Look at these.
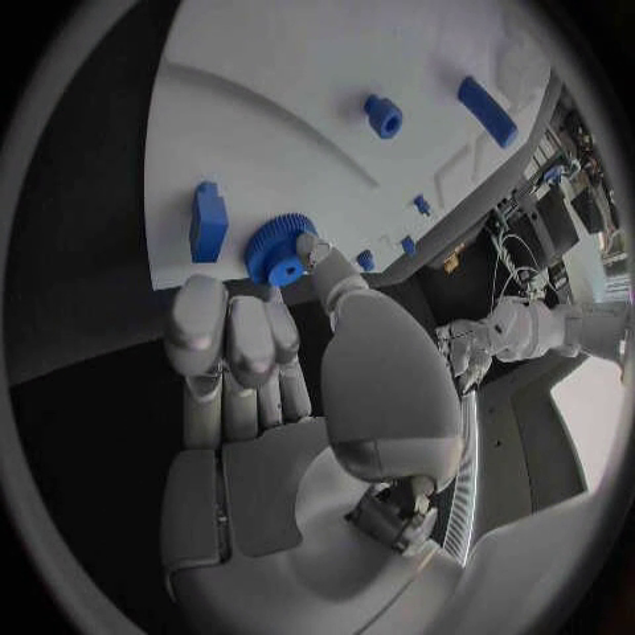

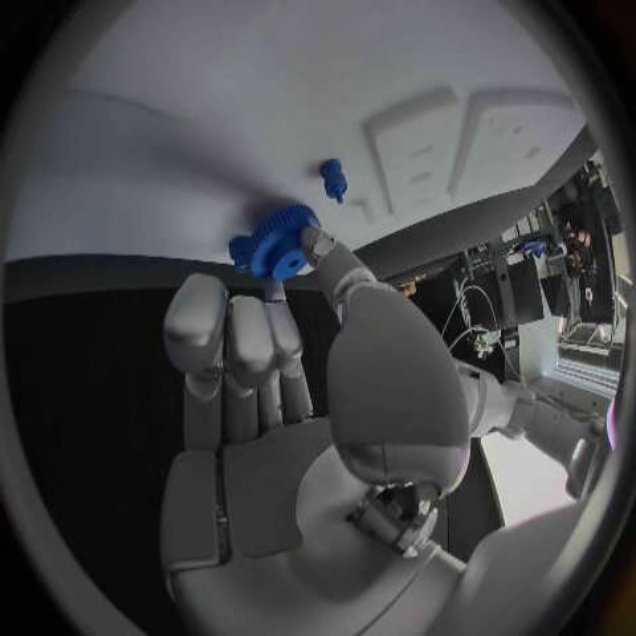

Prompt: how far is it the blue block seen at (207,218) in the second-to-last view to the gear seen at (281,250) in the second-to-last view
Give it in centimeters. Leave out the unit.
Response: 6.2

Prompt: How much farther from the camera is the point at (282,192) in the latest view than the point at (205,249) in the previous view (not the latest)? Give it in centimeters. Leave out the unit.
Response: 3.9

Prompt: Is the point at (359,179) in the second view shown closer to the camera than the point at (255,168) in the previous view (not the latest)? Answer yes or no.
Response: no

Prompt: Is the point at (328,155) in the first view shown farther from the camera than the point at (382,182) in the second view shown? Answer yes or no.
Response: no

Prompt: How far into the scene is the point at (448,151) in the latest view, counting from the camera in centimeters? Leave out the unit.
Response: 8.1

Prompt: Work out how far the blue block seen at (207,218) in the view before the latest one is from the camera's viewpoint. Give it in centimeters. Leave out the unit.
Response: 6.0

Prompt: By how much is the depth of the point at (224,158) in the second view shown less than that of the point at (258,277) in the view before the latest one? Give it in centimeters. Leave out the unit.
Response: 6.3

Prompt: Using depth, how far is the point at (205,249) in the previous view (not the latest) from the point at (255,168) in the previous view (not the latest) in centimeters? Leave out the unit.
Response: 4.1

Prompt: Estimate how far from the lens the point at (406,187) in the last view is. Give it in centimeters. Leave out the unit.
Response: 11.9

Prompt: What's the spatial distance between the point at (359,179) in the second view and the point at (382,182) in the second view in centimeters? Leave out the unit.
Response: 2.1

